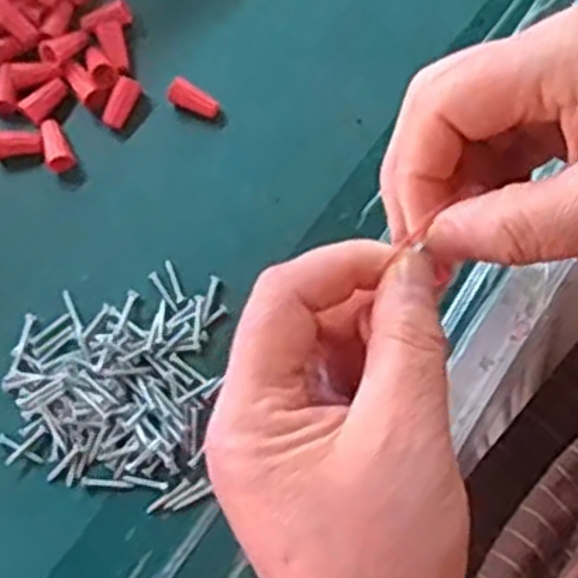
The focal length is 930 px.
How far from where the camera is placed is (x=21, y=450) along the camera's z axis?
39.8 cm

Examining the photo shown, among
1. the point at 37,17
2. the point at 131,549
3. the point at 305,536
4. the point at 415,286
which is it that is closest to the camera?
the point at 305,536

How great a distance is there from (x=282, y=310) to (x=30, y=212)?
0.668 feet

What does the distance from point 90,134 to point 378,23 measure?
14.1 cm

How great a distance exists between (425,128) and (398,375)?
71 mm

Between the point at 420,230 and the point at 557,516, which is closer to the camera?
the point at 420,230

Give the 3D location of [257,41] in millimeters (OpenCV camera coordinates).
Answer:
(-15, -115, 428)

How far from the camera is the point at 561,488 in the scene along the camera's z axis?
39.7cm

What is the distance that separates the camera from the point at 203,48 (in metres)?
0.429

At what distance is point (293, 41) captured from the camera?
425 mm

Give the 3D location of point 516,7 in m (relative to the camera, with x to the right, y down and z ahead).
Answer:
(0.105, -0.130, 0.418)

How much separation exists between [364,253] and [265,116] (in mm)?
169

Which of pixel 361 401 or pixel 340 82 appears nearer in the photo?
pixel 361 401

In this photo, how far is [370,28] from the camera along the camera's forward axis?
1.385 ft

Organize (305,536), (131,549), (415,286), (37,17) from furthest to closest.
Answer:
(37,17), (131,549), (415,286), (305,536)

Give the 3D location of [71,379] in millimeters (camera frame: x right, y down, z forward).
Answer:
(-91, 38, 396)

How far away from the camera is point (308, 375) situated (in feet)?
0.851

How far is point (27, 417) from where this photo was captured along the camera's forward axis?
1.304 feet

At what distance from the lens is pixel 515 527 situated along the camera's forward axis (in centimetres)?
39.1

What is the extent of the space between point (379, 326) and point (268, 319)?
0.031m

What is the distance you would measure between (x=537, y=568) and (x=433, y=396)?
0.179m

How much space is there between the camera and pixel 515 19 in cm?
41.9
